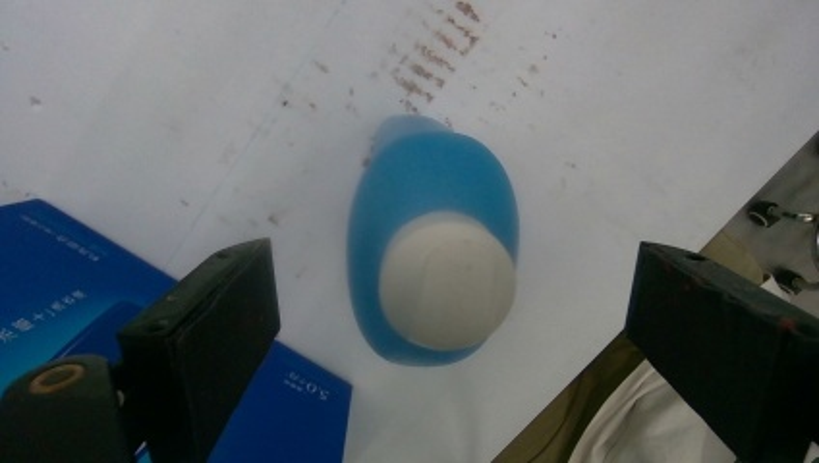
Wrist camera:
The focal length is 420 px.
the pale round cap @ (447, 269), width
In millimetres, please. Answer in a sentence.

Measured across, the pale round cap @ (447, 269) comes to 31 millimeters.

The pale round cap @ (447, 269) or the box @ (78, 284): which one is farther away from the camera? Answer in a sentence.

Between the pale round cap @ (447, 269) and the box @ (78, 284), the greater distance from the camera belongs to the box.

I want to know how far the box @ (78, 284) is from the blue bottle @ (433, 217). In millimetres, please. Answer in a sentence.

The direct distance between the box @ (78, 284) and the blue bottle @ (433, 217) works out to 231 millimeters.

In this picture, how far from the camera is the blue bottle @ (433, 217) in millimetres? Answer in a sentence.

From where the picture was taken, the blue bottle @ (433, 217) is about 102 millimeters away.

